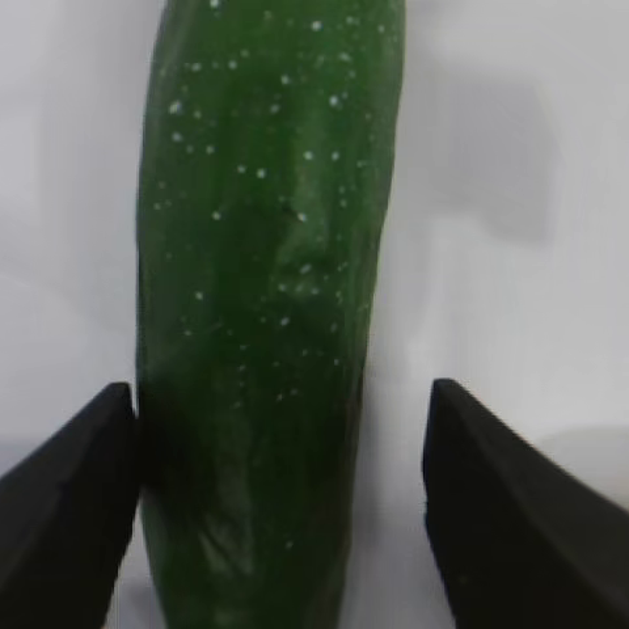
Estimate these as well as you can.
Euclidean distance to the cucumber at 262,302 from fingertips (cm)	3.1
